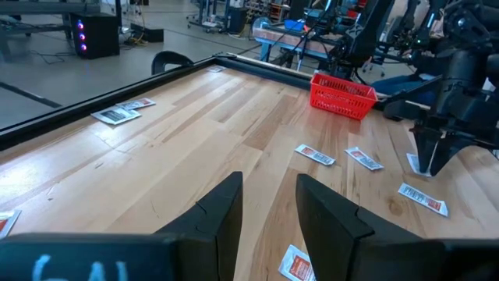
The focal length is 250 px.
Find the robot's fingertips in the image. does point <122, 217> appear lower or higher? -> In the image, point <122, 217> appears lower than the robot's fingertips.
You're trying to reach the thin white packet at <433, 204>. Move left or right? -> I'm going with right.
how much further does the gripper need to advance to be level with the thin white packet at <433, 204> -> About 21.6 cm along the axis.
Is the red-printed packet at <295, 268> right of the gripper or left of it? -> Right for the red-printed packet at <295, 268>.
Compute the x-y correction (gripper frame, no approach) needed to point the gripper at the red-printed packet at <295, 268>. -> Go 3.1 cm right and 13.8 cm down.
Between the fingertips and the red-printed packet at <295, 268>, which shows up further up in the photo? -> In the photo, the fingertips appear further up.
